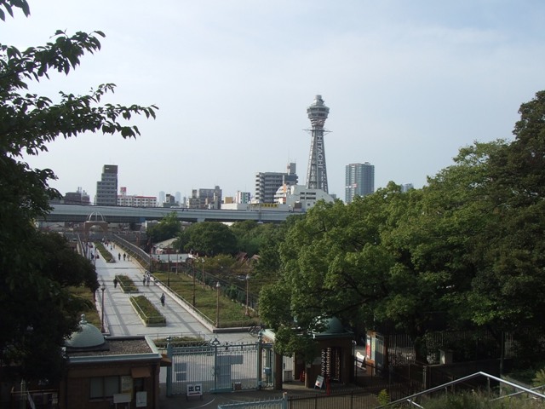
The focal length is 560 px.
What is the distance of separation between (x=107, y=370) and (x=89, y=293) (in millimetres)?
27224

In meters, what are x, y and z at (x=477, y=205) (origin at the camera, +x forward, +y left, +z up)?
(20.44, -7.41, -0.05)

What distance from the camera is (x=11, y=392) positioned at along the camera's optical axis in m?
16.8

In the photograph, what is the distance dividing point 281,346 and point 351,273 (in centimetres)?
340

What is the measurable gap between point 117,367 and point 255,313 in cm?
1876

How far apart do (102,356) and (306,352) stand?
6.56 meters

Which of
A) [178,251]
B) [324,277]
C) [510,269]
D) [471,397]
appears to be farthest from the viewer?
[178,251]

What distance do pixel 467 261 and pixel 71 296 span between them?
12342 millimetres

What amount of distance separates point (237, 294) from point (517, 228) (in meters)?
25.9

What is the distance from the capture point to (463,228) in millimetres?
19172

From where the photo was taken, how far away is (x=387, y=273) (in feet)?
63.1

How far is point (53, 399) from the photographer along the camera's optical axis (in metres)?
17.0

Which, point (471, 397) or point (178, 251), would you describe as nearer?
point (471, 397)

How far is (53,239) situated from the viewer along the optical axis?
21688mm

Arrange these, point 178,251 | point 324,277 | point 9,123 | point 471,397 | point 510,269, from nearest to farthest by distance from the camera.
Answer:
point 9,123 < point 471,397 < point 510,269 < point 324,277 < point 178,251

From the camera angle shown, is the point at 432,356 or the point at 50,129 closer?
the point at 50,129

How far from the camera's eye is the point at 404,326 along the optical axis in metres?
21.4

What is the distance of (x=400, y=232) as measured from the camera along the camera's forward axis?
1966cm

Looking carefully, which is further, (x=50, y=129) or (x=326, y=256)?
(x=326, y=256)

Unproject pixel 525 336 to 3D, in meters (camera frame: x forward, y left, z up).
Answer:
(19.56, -8.77, -4.56)

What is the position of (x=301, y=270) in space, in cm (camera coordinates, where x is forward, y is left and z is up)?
(1997, -104, -233)

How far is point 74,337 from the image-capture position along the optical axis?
1792cm

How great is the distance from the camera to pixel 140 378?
17.5 meters
